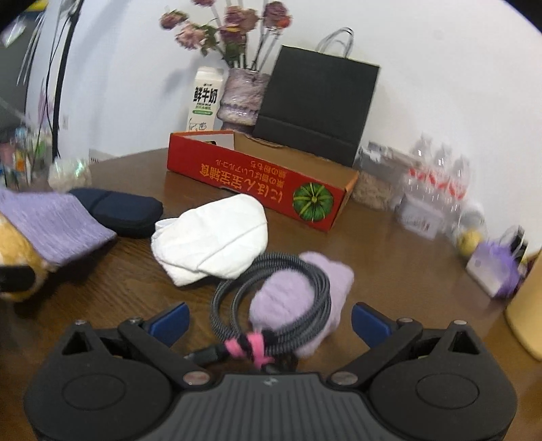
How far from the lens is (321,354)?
177 millimetres

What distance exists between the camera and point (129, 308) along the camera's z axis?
166 millimetres

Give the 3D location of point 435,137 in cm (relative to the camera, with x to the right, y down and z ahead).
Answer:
(42.9, -28.2, 51.8)

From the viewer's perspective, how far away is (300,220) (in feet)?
1.232

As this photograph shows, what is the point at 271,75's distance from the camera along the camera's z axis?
517mm

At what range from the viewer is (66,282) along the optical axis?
163 mm

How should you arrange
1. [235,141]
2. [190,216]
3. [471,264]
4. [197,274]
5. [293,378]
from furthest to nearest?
[235,141], [471,264], [190,216], [197,274], [293,378]

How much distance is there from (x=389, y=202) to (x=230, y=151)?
387 millimetres

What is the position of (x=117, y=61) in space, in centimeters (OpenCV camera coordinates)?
(-70.0, -82.4, 74.3)

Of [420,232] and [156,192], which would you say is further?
[420,232]

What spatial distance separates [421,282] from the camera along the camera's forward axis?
1.041ft

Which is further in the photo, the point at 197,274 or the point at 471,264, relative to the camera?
the point at 471,264

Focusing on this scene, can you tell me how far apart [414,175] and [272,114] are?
1.241ft

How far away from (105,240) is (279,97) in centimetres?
51.4

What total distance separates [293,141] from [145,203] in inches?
16.15

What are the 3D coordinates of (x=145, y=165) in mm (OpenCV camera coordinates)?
(-257, -160, 447)

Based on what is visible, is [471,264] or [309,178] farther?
[471,264]

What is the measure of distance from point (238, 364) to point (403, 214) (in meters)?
0.499

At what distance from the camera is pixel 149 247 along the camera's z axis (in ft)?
0.757

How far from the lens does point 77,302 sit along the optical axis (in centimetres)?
15.2

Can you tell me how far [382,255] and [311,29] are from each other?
25.15 inches

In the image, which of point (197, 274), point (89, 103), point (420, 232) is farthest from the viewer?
point (89, 103)

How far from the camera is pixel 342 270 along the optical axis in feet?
0.691
